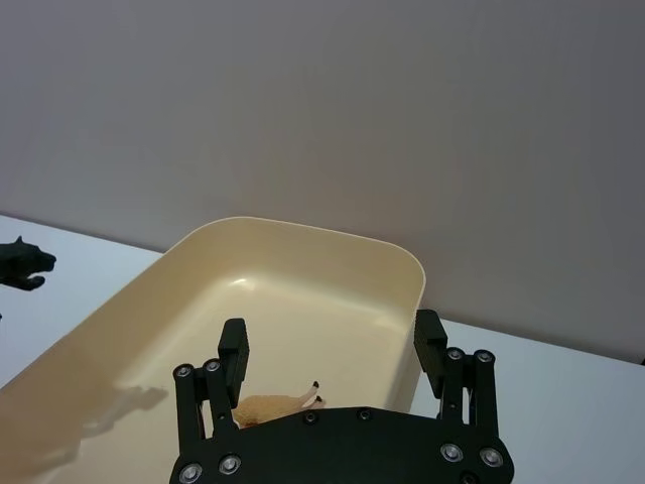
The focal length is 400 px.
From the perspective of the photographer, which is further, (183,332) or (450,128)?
(183,332)

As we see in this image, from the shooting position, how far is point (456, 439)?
11.2cm

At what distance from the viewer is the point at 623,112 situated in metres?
0.229

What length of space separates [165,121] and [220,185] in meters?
0.079

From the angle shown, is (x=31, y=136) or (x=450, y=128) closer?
(x=450, y=128)

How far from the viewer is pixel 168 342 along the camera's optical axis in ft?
1.276

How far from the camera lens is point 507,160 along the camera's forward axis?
0.899ft

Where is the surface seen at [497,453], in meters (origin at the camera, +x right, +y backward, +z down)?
(0.047, -0.106, 0.057)

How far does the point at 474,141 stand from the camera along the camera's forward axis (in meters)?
0.276

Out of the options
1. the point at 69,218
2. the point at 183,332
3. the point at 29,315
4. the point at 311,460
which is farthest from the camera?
the point at 69,218

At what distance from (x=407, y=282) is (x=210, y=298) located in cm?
21.3

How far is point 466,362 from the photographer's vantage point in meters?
0.145

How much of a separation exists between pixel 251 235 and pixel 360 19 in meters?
0.238

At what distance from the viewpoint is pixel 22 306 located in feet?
1.534

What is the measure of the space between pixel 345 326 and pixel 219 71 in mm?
254

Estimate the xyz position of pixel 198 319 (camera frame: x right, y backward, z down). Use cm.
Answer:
(-12.8, -41.2, 8.0)

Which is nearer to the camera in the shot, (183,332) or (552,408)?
(552,408)

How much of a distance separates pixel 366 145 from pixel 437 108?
6.3cm

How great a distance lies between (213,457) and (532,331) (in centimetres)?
33.4

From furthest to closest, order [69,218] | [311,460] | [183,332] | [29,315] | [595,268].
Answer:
[69,218] > [29,315] > [183,332] > [595,268] > [311,460]

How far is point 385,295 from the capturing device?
1.258 ft

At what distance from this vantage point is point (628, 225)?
266 mm

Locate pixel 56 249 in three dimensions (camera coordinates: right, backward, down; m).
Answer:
(-0.367, -0.546, 0.010)
